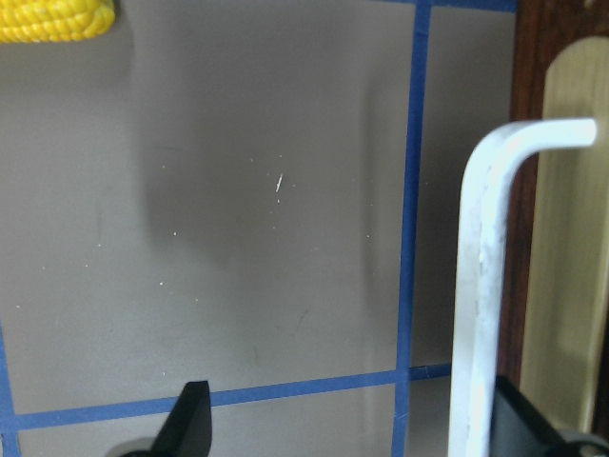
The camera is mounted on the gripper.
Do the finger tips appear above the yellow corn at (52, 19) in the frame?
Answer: No.
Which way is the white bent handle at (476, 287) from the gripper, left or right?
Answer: Right.
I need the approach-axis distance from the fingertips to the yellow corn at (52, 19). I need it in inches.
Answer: About 1.5in.
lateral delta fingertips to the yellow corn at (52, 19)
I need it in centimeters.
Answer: Left: 11.8cm.
